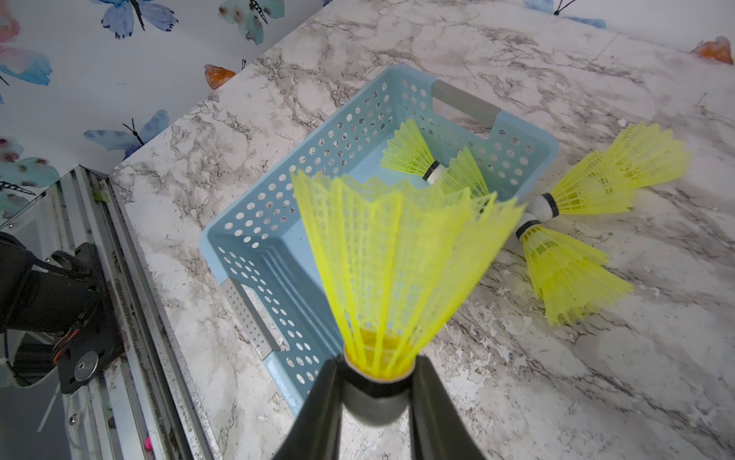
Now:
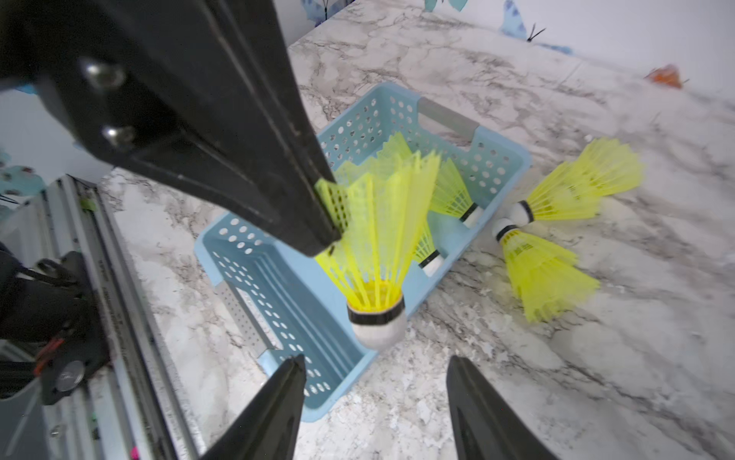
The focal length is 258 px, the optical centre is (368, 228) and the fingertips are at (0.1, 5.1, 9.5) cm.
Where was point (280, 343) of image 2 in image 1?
[286, 342]
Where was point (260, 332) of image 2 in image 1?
[265, 333]
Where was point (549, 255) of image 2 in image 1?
[576, 255]
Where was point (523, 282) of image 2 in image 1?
[545, 283]
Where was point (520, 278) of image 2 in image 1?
[542, 279]
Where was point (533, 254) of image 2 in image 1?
[558, 253]
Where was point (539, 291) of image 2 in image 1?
[563, 293]
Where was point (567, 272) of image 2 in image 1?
[596, 274]
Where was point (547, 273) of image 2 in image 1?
[574, 275]
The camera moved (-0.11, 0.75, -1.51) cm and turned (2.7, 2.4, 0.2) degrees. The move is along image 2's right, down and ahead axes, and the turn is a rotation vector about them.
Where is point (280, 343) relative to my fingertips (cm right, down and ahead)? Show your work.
In image 1: (286, 342)
Lens distortion: small
Without the rotation = (286, 342) rotated by (-2.7, -2.4, -0.2) degrees = (272, 359)
Shift in y = 359 − 343 = 16 px
Pixels from centre = 359 − 228 = 131 px
Depth = (focal length × move down − pixels from centre × move ahead) / shift = (258 × 0.75 − 131 × (-1.51)) / 16 = (193.5 − (-197.81)) / 16 = 391.31 / 16 = 24.5 cm
Right of the camera ≈ -8.5 cm
Down from the camera ≈ 10.2 cm
From the fingertips = (right, down, depth) − fingertips = (-8.5, 10.2, 24.5) − (0.1, 5.1, 9.5) = (-8.6, 5.1, 15.0) cm
Would closing now pinch that exact spot? no
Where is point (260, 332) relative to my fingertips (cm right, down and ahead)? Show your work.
In image 1: (265, 333)
Lens distortion: small
Without the rotation = (265, 333) rotated by (-2.7, -2.4, -0.2) degrees = (250, 350)
Shift in y = 350 − 332 = 18 px
Pixels from centre = 350 − 228 = 122 px
Depth = (focal length × move down − pixels from centre × move ahead) / shift = (258 × 0.75 − 122 × (-1.51)) / 18 = (193.5 − (-184.22)) / 18 = 377.72 / 18 = 21.0 cm
Right of the camera ≈ -8.9 cm
Down from the camera ≈ 7.9 cm
From the fingertips = (right, down, depth) − fingertips = (-8.9, 7.9, 21.0) − (0.1, 5.1, 9.5) = (-9.0, 2.8, 11.5) cm
Would closing now pinch that exact spot? no
